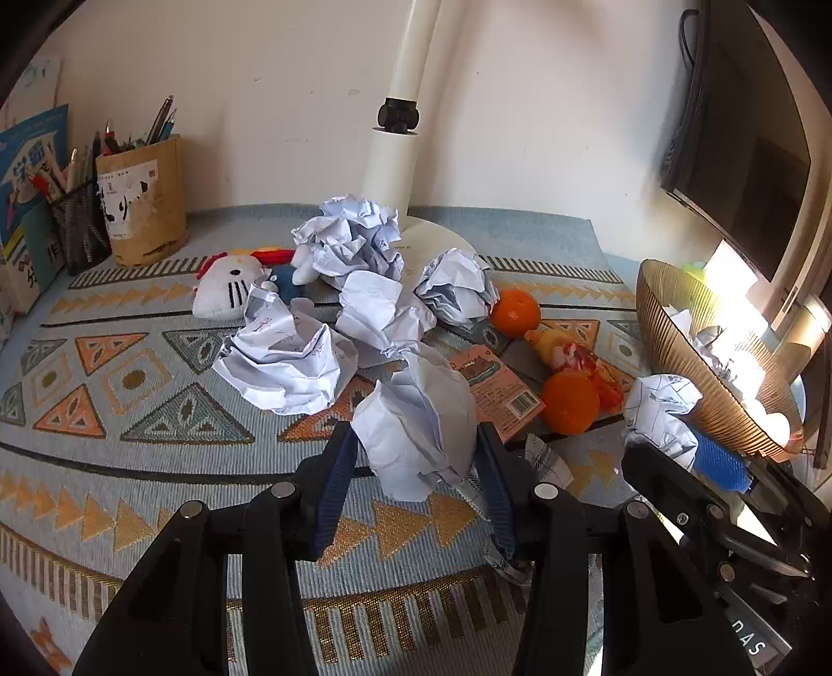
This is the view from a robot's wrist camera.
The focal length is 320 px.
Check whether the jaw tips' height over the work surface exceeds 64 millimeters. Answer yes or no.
No.
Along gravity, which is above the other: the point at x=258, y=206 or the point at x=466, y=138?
The point at x=466, y=138 is higher.
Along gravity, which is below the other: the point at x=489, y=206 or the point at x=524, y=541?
The point at x=489, y=206 is lower.
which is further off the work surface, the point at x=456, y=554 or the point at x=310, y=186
The point at x=310, y=186 is higher.
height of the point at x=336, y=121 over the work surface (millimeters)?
Its height is 115 millimeters.
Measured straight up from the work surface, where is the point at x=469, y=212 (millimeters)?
Its height is 20 millimeters.
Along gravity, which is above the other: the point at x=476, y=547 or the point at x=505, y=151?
It's the point at x=505, y=151.
